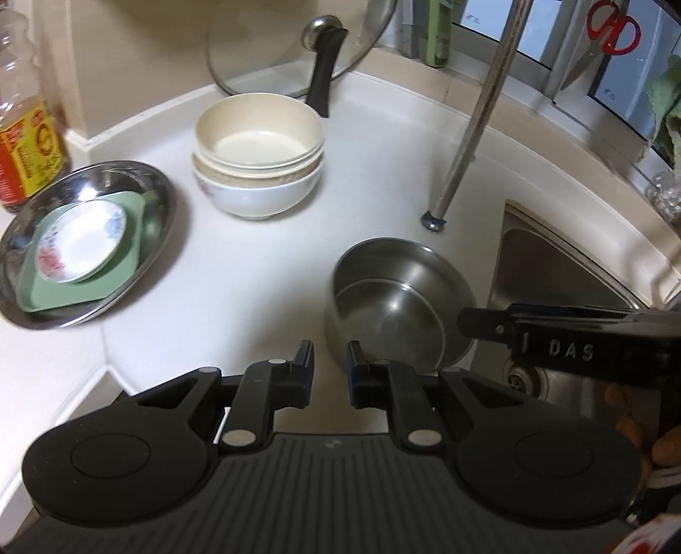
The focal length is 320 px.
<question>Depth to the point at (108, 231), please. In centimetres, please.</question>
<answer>Roughly 25.1 cm.</answer>
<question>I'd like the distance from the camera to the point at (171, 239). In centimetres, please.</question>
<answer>Roughly 27.3 cm.</answer>
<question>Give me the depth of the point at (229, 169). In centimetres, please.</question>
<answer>Roughly 22.6 cm.</answer>
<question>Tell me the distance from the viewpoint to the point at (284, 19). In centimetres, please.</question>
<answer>Roughly 42.1 cm.</answer>
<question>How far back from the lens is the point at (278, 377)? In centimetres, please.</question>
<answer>Roughly 9.8 cm.</answer>
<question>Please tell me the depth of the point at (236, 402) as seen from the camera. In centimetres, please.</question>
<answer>Roughly 7.4 cm.</answer>
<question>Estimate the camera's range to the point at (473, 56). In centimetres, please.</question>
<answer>Roughly 50.1 cm.</answer>
